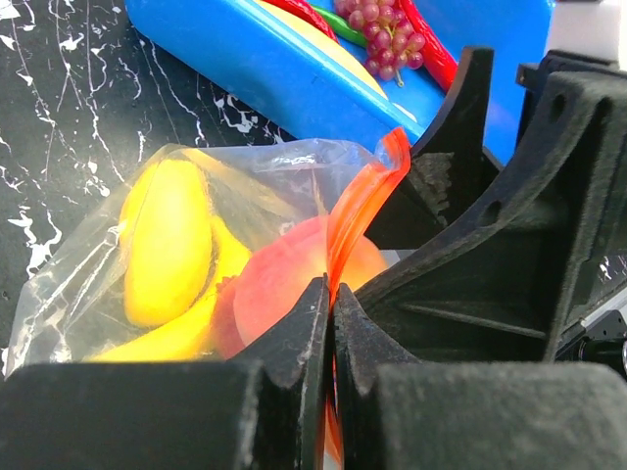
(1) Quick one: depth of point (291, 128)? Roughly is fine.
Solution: Around 40 centimeters.
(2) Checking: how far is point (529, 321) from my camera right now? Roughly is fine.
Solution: Somewhere near 13 centimeters.
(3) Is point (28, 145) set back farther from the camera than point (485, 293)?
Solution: Yes
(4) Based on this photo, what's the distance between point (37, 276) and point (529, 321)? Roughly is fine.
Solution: Close to 31 centimeters.
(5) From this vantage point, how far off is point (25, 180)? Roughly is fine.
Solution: Somewhere near 31 centimeters.
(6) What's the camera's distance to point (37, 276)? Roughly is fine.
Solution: I'd say 30 centimeters.
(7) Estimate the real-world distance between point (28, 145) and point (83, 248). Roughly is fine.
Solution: They're about 9 centimeters apart.
